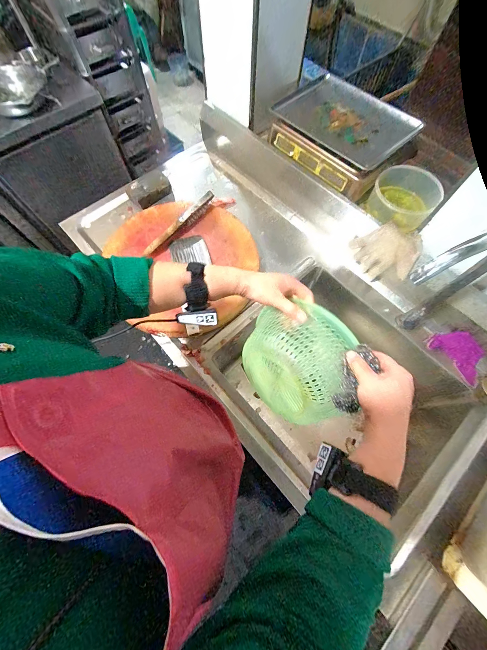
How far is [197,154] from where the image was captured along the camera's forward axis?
0.915 m

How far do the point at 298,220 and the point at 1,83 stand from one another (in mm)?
1288

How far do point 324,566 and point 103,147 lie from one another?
5.264 feet

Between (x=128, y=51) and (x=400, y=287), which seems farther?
(x=128, y=51)

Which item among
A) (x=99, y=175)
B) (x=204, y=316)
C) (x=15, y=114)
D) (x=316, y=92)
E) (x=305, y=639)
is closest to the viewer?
(x=305, y=639)

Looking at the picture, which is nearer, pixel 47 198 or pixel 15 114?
pixel 15 114

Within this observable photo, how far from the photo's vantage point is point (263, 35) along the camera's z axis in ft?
2.320

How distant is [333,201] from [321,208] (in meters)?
0.036

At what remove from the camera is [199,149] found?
3.031ft

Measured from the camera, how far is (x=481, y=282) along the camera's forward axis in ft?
1.865

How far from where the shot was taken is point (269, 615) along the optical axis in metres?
0.227

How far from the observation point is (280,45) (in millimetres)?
714

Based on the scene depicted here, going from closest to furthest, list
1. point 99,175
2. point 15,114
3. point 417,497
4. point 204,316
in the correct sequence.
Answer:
point 204,316 < point 417,497 < point 15,114 < point 99,175

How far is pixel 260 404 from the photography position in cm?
81.9

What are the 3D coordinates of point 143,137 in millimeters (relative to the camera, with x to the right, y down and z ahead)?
(-551, -1030, 1417)

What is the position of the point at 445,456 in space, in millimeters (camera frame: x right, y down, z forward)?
(444, 290, 567)

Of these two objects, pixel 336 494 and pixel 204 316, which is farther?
pixel 204 316

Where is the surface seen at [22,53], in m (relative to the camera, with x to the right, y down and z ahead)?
(-0.897, -1.100, 1.046)

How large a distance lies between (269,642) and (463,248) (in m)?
0.492

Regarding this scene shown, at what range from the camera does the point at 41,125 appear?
100.5 centimetres

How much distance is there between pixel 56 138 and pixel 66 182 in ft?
0.531

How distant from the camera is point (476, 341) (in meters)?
0.615

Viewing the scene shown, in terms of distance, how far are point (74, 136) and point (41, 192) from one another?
27.4 centimetres
